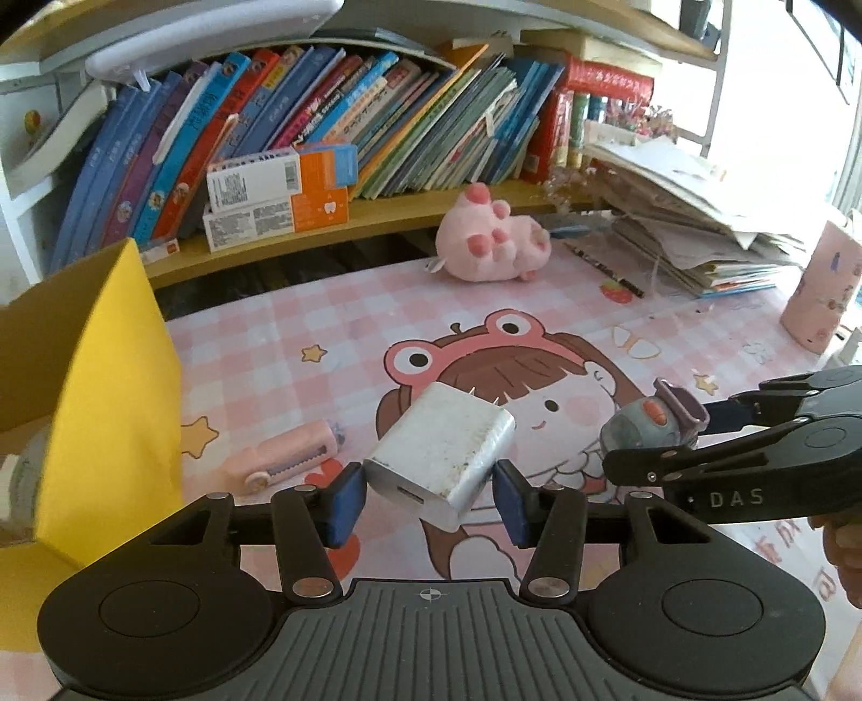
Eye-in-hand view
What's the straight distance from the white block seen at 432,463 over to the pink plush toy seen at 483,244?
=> Roughly 0.236 m.
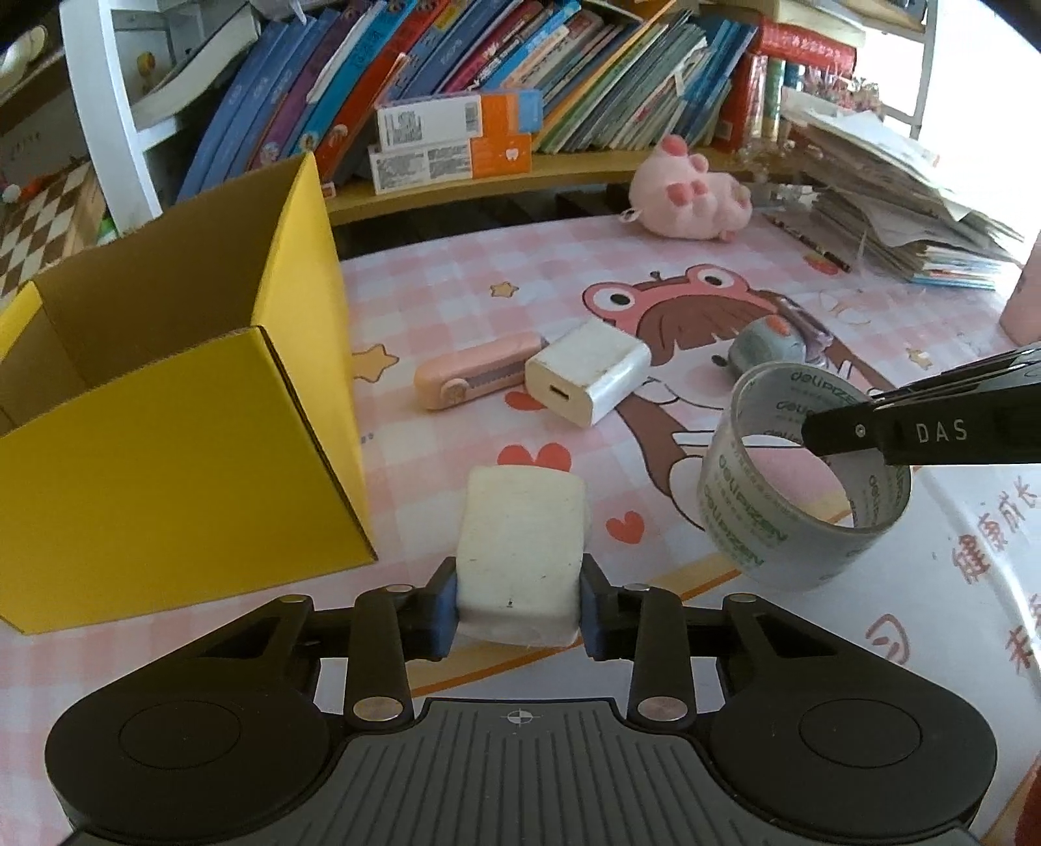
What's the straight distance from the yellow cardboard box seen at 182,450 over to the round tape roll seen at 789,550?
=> Roughly 0.191 m.
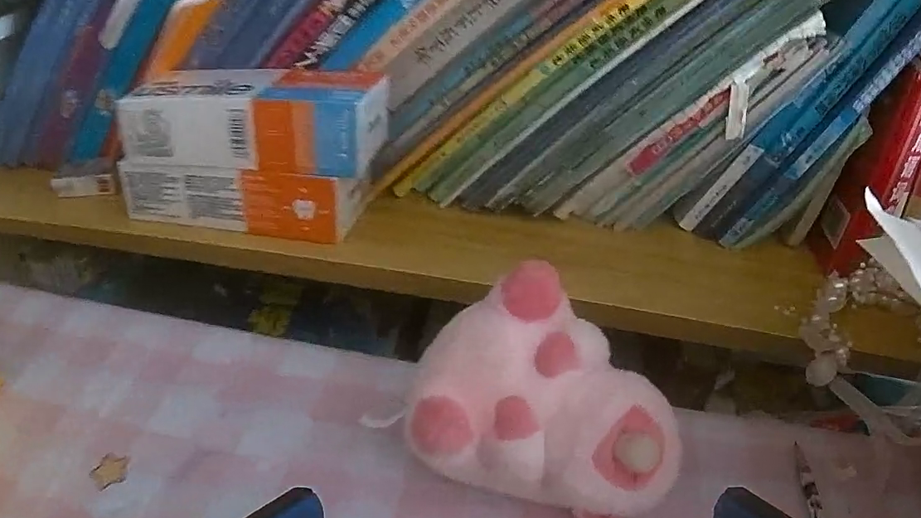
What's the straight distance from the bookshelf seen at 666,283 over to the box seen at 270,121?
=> Roughly 0.217 m.
